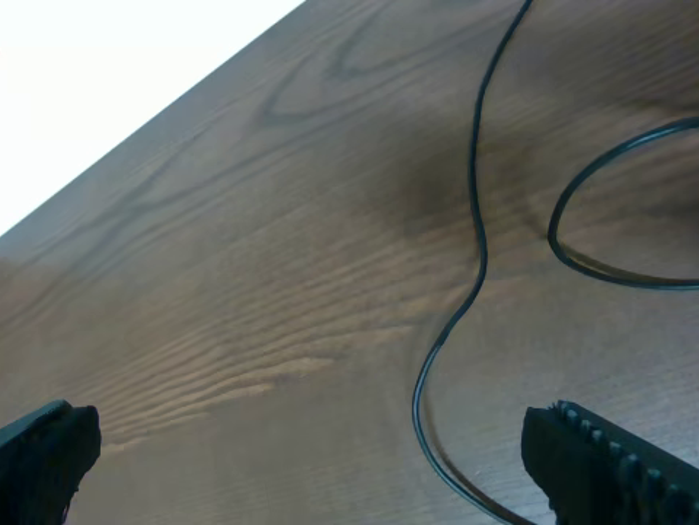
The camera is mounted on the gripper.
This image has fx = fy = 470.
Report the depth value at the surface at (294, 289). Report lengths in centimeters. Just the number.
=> 41.0
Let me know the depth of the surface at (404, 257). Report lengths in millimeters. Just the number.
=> 374
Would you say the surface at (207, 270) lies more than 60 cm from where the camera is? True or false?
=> False
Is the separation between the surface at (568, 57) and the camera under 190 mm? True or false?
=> False
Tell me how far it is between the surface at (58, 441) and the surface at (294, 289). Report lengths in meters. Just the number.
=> 0.330
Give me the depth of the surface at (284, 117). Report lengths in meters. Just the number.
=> 0.456
